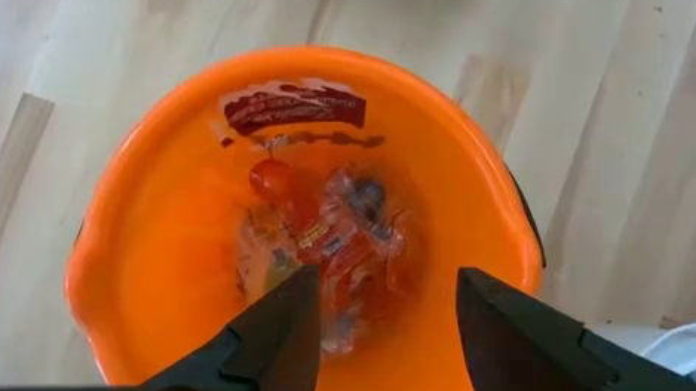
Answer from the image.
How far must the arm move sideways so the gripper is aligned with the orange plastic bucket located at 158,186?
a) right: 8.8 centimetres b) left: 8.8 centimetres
b)
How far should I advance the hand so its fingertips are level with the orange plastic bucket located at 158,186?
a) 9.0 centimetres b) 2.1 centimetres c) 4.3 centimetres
a)
